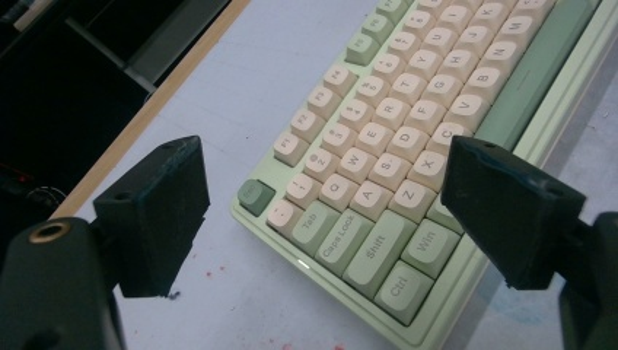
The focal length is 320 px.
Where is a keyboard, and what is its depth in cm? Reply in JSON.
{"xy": [458, 67], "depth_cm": 17.6}
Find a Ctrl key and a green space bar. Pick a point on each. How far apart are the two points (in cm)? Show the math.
Ctrl key: at (405, 286), depth ~ 13.6 cm
Green space bar: at (513, 108), depth ~ 15.2 cm
Gap across the image ~ 9.9 cm
Depth gap = 15.2 - 13.6 = 1.6 cm
Total distance = sqrt(gap across the image**2 + depth gap**2) = sqrt(9.9**2 + 1.6**2) = 10.0 cm
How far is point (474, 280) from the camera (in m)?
0.14
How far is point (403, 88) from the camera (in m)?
0.19
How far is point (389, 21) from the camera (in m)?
0.21
